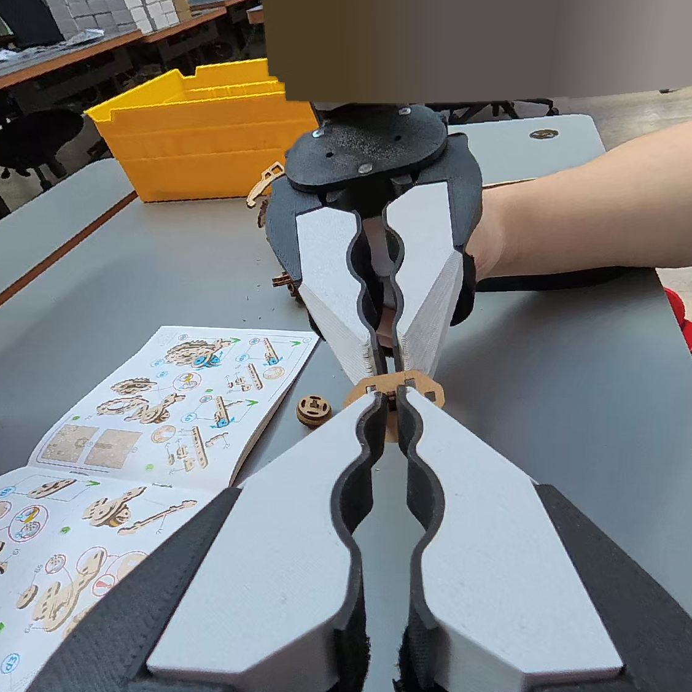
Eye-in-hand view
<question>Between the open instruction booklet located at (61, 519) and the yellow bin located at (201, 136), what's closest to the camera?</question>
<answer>The open instruction booklet, by the look of it.</answer>
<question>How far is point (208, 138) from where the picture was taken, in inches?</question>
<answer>It's 24.2 inches away.</answer>
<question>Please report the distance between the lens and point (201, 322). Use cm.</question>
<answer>About 42.7 centimeters.</answer>
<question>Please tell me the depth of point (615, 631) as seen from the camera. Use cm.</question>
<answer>Looks like 5.9 centimeters.</answer>
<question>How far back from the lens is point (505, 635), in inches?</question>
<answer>It's about 2.4 inches away.</answer>
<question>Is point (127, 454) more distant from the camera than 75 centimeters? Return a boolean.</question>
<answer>false</answer>
